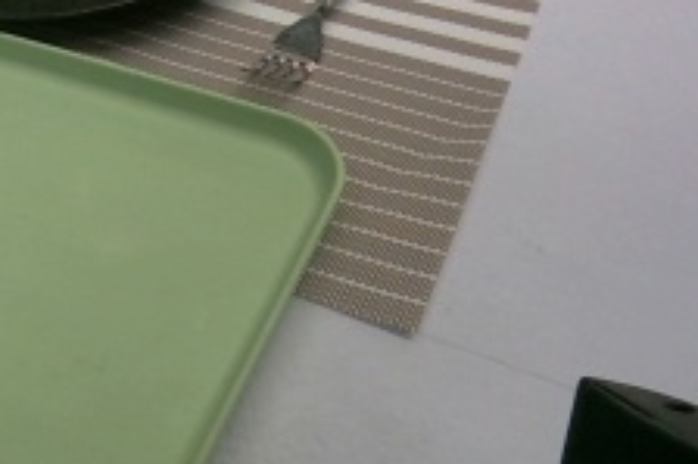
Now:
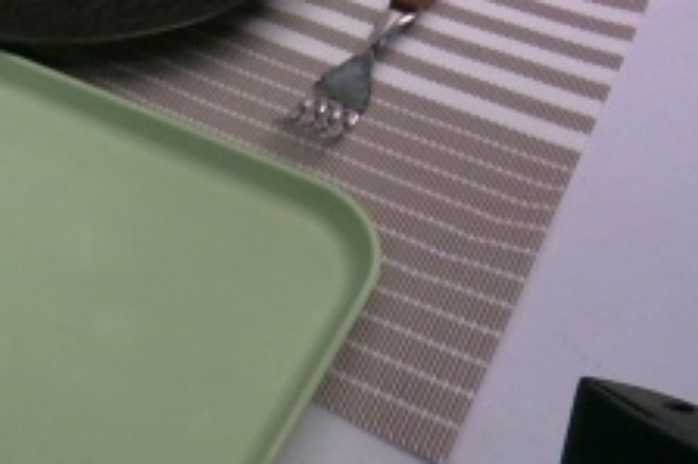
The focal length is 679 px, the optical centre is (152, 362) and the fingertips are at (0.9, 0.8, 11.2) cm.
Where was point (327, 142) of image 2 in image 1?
[288, 88]
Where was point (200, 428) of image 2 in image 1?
[199, 322]
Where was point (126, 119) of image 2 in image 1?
[108, 80]
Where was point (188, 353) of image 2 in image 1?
[183, 265]
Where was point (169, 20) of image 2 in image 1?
out of view
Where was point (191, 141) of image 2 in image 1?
[169, 92]
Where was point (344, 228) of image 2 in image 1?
[311, 154]
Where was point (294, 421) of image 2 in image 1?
[279, 313]
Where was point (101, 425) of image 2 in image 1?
[112, 327]
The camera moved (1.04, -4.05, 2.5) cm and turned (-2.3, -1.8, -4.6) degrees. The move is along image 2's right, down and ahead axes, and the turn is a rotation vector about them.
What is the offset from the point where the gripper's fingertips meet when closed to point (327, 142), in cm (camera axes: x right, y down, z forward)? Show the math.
In image 1: (288, 88)
Lens distortion: small
With the camera's turn undone = (288, 88) rotated by (2.3, 1.8, 4.6) degrees = (336, 67)
Parallax in y = 67 - 142 = -75 px
Pixels from centre = 67 - 362 = -295 px
Depth = (focal length * move down - pixels from centre * move ahead) / parallax = (679 * (-4.05) - (-295) * 2.5) / (-75) = (-2749.95 - (-737.5)) / (-75) = -2012.45 / (-75) = 26.8 cm
Right of the camera = (x - centre x) * depth / focal length = (327 - 152) * 26.8 / 679 = 6.9 cm
Down from the camera = (y - centre y) * depth / focal length = (142 - 362) * 26.8 / 679 = -8.7 cm
From the fingertips = (right, down, depth) - fingertips = (6.9, -8.7, 26.8) - (0.9, 0.8, 11.2) = (6.0, -9.5, 15.6) cm
If I closed now, would that point be between the fingertips? no
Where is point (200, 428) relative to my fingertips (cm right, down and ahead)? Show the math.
In image 1: (199, 322)
Lens distortion: small
With the camera's turn undone = (199, 322) rotated by (2.3, 1.8, 4.6) degrees = (225, 299)
Parallax in y = 299 - 428 = -129 px
Pixels from centre = 299 - 362 = -63 px
Depth = (focal length * move down - pixels from centre * move ahead) / parallax = (679 * (-4.05) - (-63) * 2.5) / (-129) = (-2749.95 - (-157.5)) / (-129) = -2592.45 / (-129) = 20.1 cm
Right of the camera = (x - centre x) * depth / focal length = (200 - 152) * 20.1 / 679 = 1.4 cm
Down from the camera = (y - centre y) * depth / focal length = (428 - 362) * 20.1 / 679 = 2.0 cm
From the fingertips = (right, down, depth) - fingertips = (1.4, 2.0, 20.1) - (0.9, 0.8, 11.2) = (0.5, 1.2, 8.9) cm
If I closed now, would that point be between the fingertips? no
